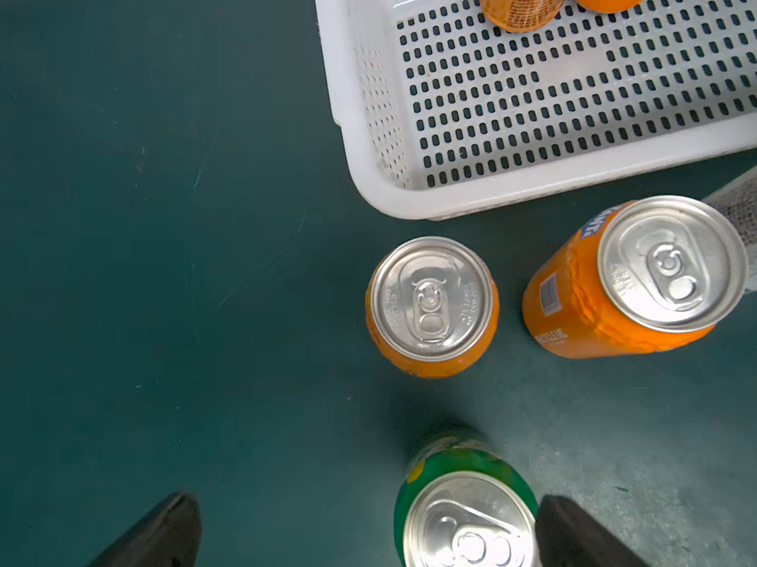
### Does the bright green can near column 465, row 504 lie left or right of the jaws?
right

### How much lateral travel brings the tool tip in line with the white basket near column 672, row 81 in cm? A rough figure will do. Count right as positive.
22

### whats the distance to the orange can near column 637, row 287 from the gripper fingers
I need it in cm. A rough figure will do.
14

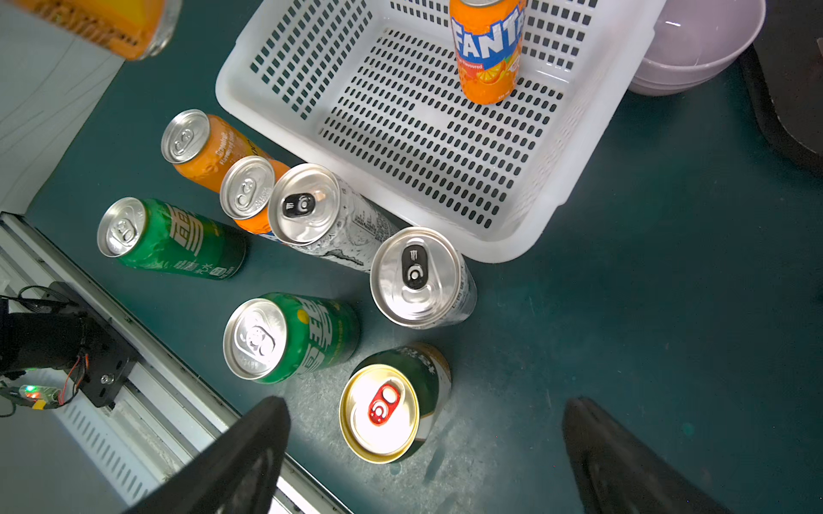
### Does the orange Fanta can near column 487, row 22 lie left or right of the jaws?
right

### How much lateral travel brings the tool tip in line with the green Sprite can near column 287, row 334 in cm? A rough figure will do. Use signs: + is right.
-10

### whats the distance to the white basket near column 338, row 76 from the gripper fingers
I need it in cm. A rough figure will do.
40

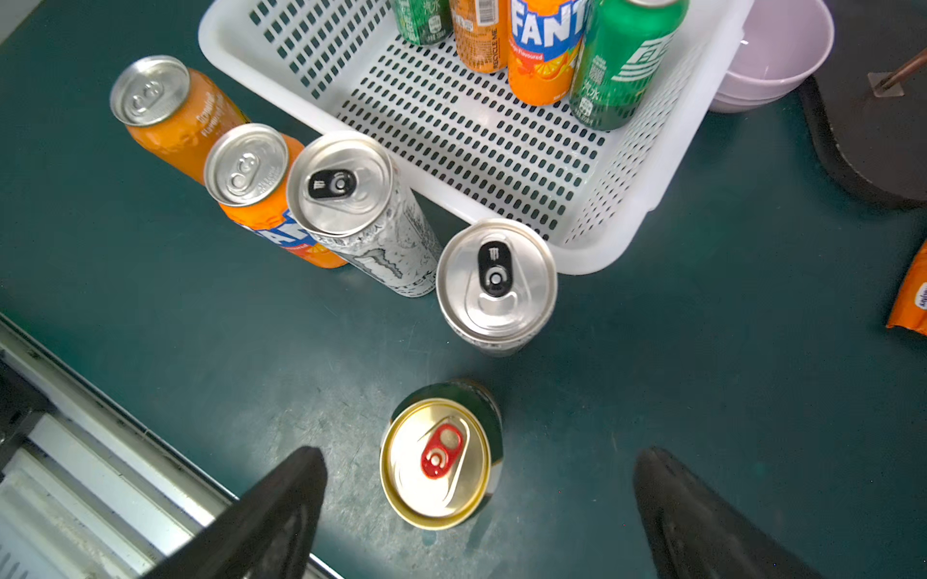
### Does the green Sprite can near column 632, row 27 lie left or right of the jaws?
right

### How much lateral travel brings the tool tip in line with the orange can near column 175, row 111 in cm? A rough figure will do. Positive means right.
-20

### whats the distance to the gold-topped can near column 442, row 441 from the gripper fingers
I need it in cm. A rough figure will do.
7

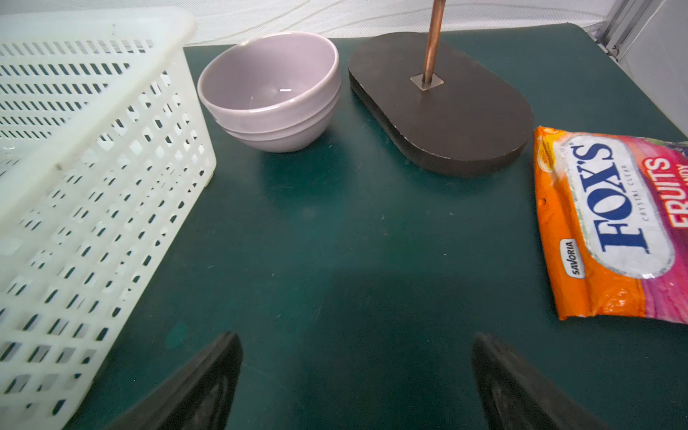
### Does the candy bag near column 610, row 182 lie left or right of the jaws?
right

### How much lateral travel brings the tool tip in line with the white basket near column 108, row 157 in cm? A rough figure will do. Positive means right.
-12

